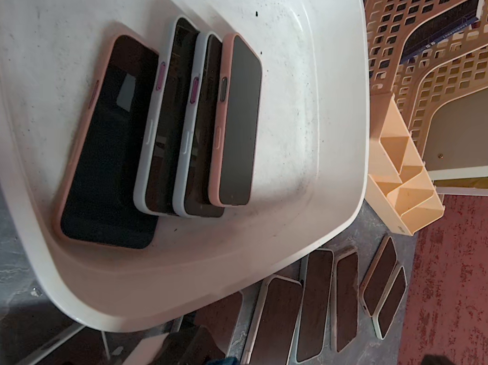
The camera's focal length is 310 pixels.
> Roughly how long would you say the phone at (241, 64) is (cm)? A rough figure will do.
15
> What's the range from the camera to the phone at (241, 64) (cm)? A rough figure will do.
29
